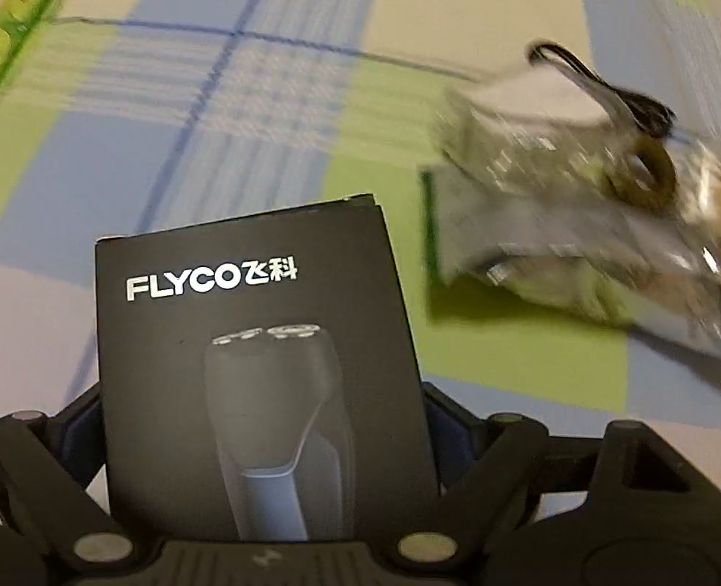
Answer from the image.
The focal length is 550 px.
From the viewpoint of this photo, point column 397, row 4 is 31.7 centimetres away.
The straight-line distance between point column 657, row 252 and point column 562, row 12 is 23.4 centimetres.
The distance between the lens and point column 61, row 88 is 26.2 centimetres.
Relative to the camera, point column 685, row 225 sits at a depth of 23.1 centimetres.
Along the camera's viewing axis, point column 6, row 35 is 52.2 centimetres out.
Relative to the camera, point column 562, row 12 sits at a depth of 33.4 centimetres.
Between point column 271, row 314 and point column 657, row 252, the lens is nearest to point column 271, row 314.
